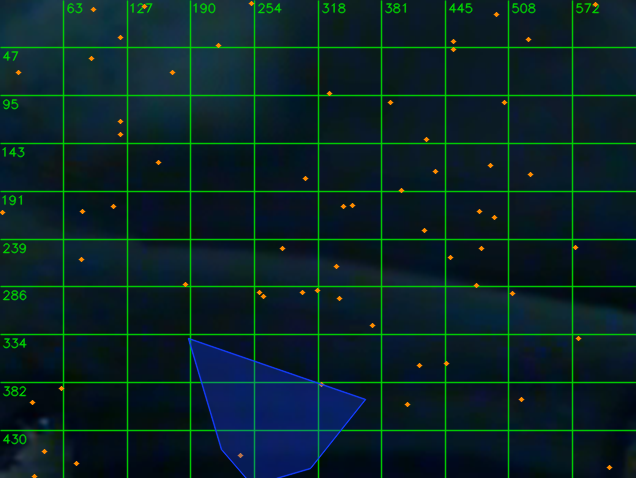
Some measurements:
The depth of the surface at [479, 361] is 11 centimeters.
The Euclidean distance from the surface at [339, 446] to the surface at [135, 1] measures 6 centimeters.
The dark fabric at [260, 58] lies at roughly 11 centimeters from the camera.
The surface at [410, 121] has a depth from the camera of 11 centimeters.
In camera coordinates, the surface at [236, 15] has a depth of 10 centimeters.
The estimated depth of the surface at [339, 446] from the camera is 11 centimeters.
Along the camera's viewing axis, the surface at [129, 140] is 11 centimeters out.
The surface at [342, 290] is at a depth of 11 centimeters.
